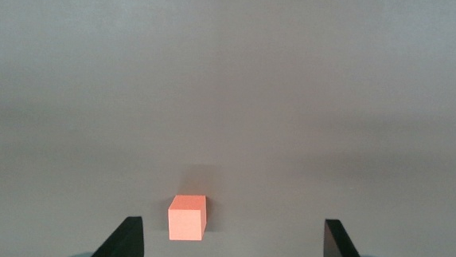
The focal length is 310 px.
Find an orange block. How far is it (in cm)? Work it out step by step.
Position in the image: (188, 210)
Edges: (187, 195), (187, 239)
Apparent span = 239 - 195 = 44 px
Actual span ≈ 8.1 cm
Distance from the camera = focal length · actual span / apparent span = 310 · 8.1 / 44 = 57.1 cm
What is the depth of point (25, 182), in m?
0.61
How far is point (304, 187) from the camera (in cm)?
61.4
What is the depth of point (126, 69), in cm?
56.3
